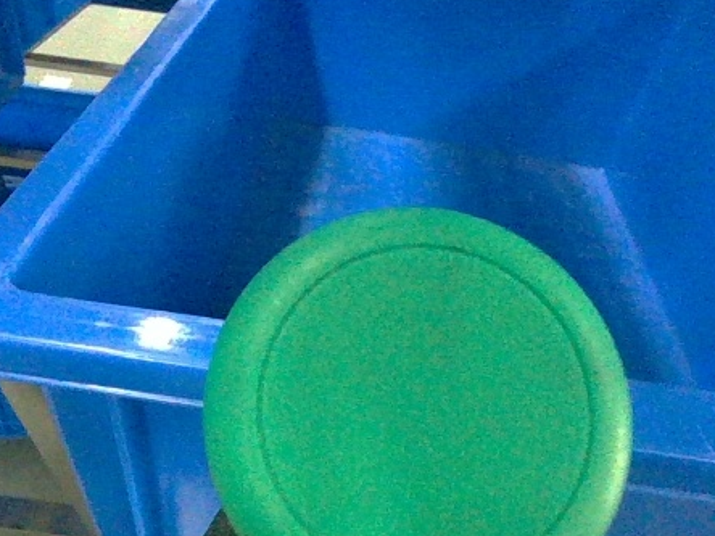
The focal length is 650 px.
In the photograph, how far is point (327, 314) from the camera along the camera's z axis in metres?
0.064

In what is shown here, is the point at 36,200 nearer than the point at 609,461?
No

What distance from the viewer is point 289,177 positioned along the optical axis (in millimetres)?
540

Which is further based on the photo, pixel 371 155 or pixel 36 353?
pixel 371 155

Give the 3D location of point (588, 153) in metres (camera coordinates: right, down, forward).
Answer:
(0.213, -0.105, 0.626)

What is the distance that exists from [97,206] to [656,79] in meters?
0.511

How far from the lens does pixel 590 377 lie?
0.213 ft

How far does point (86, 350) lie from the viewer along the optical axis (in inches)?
5.74

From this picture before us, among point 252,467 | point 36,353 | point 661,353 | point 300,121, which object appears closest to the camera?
point 252,467

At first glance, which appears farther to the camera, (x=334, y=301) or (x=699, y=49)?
(x=699, y=49)

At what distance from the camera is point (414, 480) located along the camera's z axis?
6.1 cm

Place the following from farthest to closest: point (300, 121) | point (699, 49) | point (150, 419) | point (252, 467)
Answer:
point (300, 121) → point (699, 49) → point (150, 419) → point (252, 467)

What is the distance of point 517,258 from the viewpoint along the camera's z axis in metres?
0.067

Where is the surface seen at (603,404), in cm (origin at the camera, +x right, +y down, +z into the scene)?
(2.4, 1.4, 6.4)

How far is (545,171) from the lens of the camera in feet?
2.022

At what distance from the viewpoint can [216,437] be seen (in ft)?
0.201

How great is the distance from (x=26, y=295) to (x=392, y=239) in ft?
0.405

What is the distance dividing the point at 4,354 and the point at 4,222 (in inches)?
1.81

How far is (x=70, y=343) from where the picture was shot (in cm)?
14.6

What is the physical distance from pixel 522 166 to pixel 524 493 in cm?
58.0

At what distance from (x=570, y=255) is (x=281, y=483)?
1.622 feet

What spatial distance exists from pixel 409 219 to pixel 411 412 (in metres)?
0.020

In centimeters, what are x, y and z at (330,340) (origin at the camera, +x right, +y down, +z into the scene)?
(-0.3, 0.7, 6.4)
